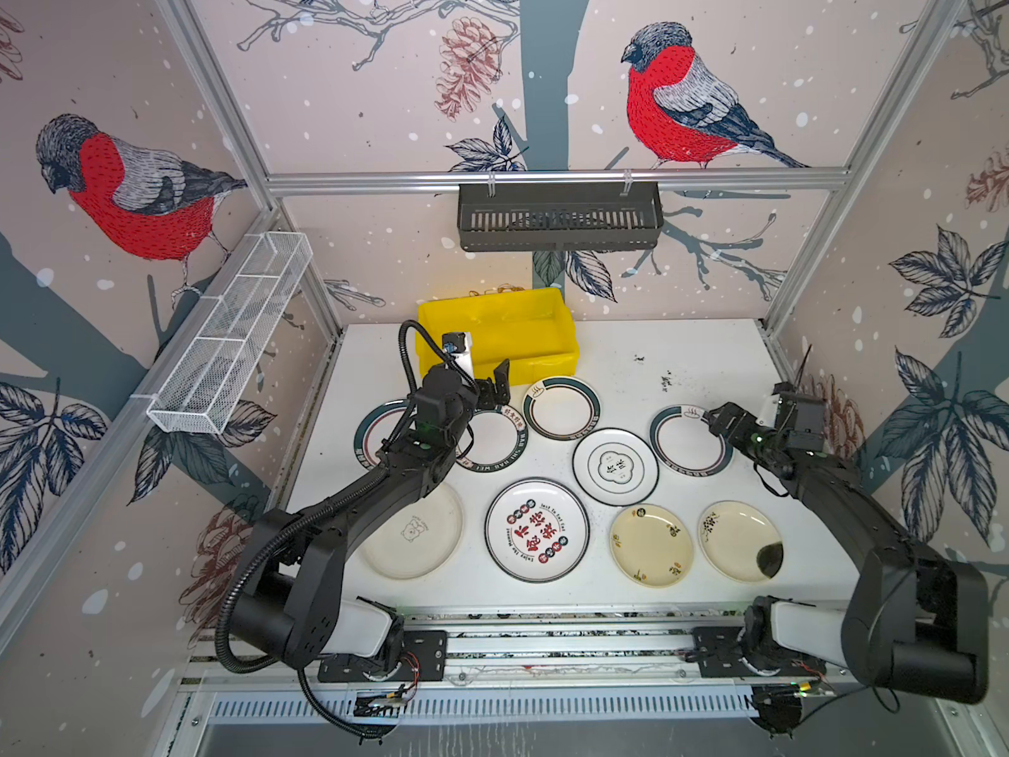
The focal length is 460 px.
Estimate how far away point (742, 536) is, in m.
0.864
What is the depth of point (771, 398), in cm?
109.7
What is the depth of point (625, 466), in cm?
96.6
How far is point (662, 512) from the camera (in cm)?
89.4
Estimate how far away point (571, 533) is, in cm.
87.9
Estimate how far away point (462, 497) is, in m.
0.930
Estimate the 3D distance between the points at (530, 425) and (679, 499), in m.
0.344
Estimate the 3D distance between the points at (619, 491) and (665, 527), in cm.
10.8
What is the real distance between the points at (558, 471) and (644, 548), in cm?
22.3
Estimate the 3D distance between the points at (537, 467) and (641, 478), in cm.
21.6
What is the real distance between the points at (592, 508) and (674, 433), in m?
0.260
